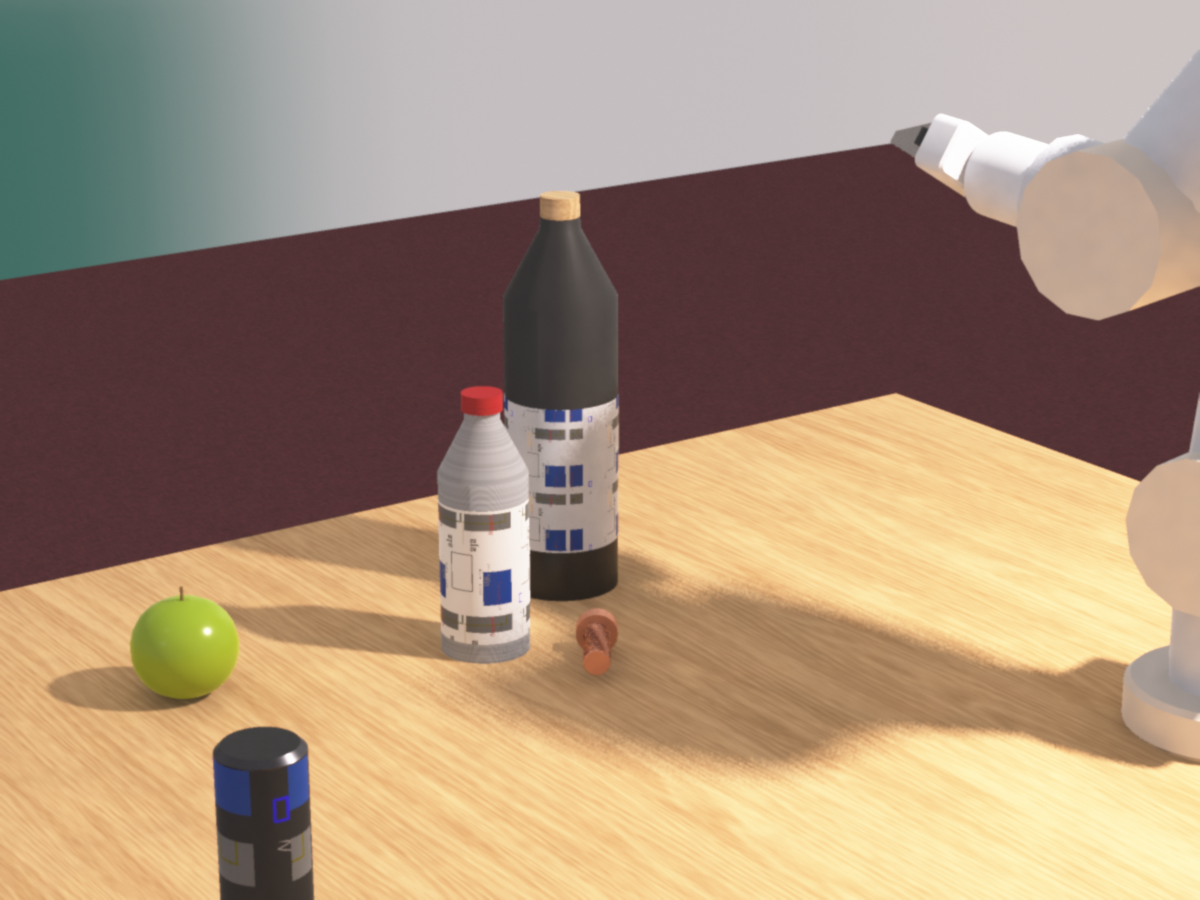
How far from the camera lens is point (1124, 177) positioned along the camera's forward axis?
1633 millimetres

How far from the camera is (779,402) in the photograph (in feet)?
17.531

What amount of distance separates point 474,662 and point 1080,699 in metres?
0.436

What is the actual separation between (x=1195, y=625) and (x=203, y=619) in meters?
0.679

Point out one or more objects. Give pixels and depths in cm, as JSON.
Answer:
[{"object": "bottle", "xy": [483, 537], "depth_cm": 188.6}]

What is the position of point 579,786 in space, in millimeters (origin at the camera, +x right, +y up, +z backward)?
(-13, -220, -1720)

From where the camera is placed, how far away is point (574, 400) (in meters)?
1.985

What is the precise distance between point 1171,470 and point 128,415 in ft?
12.419

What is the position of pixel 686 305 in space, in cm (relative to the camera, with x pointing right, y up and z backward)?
(20.0, 33.4, -606.5)

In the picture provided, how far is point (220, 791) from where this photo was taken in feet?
4.780

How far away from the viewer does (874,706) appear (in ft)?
6.044

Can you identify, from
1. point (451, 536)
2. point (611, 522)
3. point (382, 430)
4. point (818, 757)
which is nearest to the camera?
point (818, 757)

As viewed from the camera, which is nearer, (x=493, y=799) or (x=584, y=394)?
(x=493, y=799)

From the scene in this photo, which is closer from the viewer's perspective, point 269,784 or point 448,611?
point 269,784

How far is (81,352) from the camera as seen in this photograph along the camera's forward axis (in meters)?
5.704

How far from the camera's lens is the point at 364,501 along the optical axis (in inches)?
187.84

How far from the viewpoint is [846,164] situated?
753.7 cm

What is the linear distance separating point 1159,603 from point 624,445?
3078mm
